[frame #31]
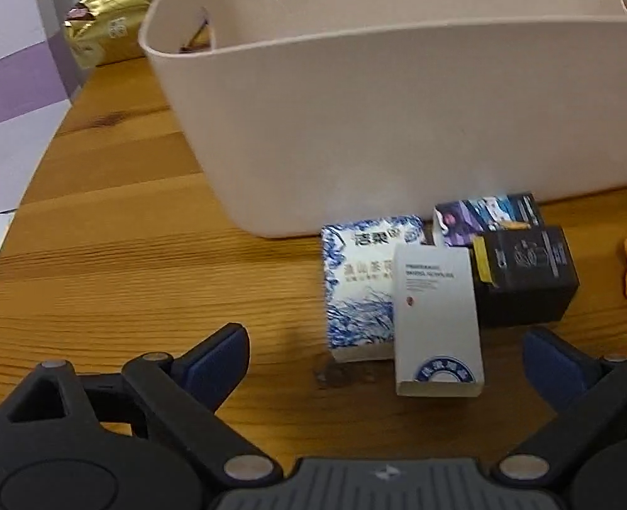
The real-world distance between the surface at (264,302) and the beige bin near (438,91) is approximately 0.126 m.
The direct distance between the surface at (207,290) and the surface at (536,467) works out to 0.196 m.
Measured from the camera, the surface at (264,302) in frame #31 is 0.225 m away.
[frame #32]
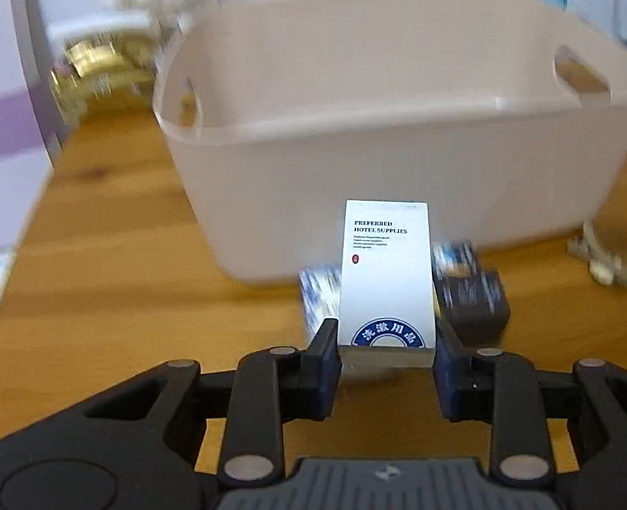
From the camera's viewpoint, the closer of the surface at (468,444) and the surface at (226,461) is the surface at (226,461).
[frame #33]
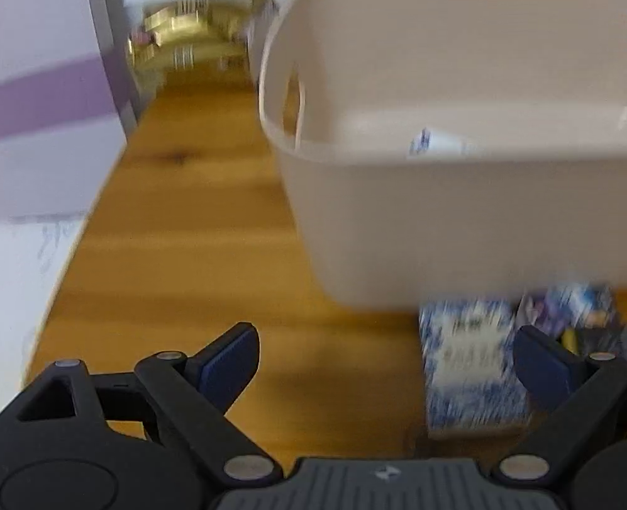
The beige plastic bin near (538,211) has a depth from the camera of 0.164 m.
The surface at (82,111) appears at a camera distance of 0.582 m.
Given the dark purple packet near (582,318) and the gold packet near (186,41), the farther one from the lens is the gold packet.
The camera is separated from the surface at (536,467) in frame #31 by 0.059 m.
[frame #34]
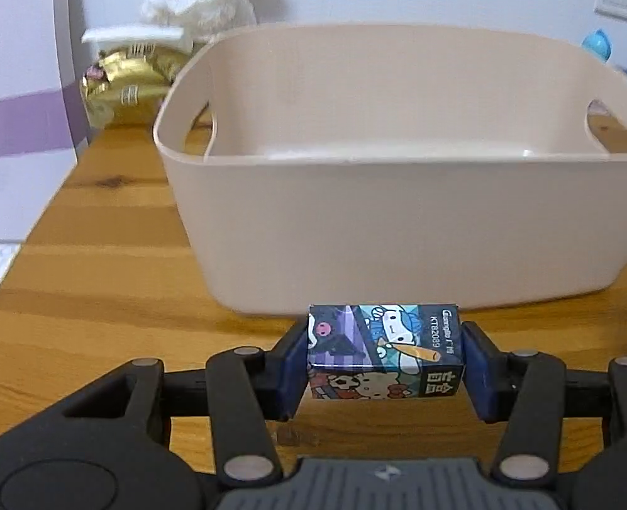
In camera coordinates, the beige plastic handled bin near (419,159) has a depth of 0.182 m.
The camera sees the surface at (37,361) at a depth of 0.260 m.
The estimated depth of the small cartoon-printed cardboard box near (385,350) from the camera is 0.137 m.
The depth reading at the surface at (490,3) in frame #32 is 0.339 m.
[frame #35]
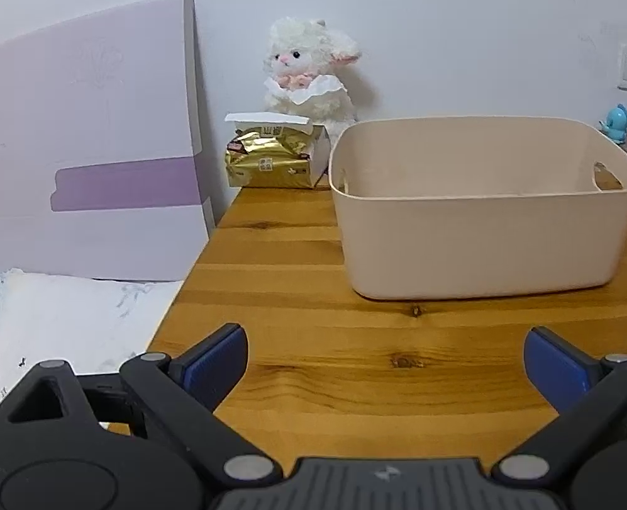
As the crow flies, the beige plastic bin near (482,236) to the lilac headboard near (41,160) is 0.895 m.
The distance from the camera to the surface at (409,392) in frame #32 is 0.233 m.
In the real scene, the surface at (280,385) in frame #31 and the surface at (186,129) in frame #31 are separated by 0.115 m, point to point.
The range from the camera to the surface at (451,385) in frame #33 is 0.193 m.
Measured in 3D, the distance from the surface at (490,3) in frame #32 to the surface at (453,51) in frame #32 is 0.055 m.
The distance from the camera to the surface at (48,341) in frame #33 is 0.266 m.
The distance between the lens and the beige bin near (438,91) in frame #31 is 0.157 m.
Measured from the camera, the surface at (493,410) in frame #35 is 0.320 m away.
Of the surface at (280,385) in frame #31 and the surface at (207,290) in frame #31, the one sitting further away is the surface at (207,290) in frame #31.
